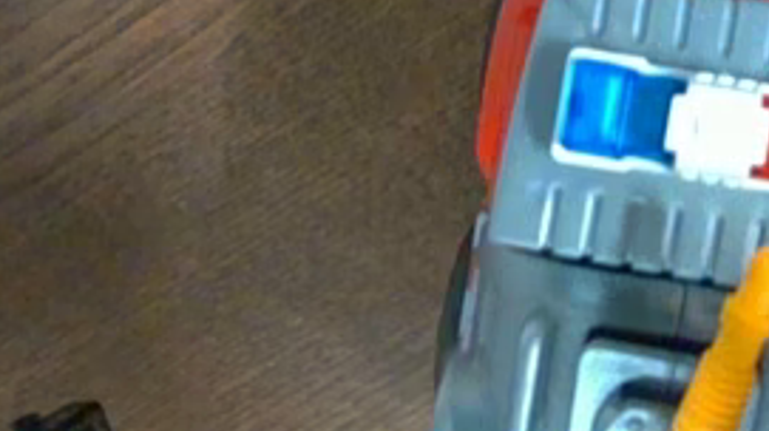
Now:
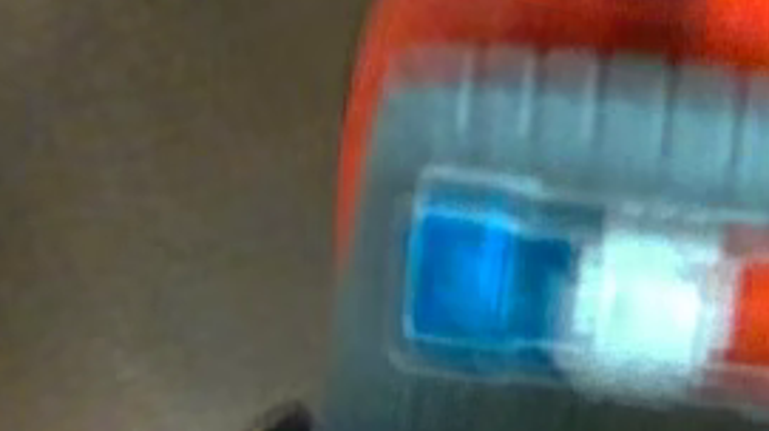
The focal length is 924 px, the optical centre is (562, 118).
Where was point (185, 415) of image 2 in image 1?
[346, 350]
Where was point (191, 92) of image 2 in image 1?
[318, 84]
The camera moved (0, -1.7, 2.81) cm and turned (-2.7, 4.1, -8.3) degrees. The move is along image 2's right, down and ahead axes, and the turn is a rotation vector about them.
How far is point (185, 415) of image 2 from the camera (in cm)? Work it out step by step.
Same point in image 1: (346, 350)
Lens distortion: small
Corrected for the turn = (346, 350) rotated by (2.7, -4.1, 8.3) degrees = (249, 270)
Parallax in y = 270 − 415 = -145 px
Pixels from centre = 270 − 118 = 152 px
Depth = (focal length × move down − pixels from centre × move ahead) ÷ parallax = (924 × (-1.7) − 152 × 2.81) ÷ (-145) = (-1570.8 − 427.12) ÷ (-145) = -1997.92 ÷ (-145) = 13.8 cm
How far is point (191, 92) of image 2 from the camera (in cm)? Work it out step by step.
Same point in image 1: (318, 84)
Lens distortion: small
Corrected for the turn = (318, 84) rotated by (2.7, -4.1, 8.3) degrees = (256, -1)
Parallax in y = -1 − 92 = -93 px
Pixels from centre = -1 − 118 = -119 px
Depth = (focal length × move down − pixels from centre × move ahead) ÷ parallax = (924 × (-1.7) − (-119) × 2.81) ÷ (-93) = (-1570.8 − (-334.39)) ÷ (-93) = -1236.41 ÷ (-93) = 13.3 cm
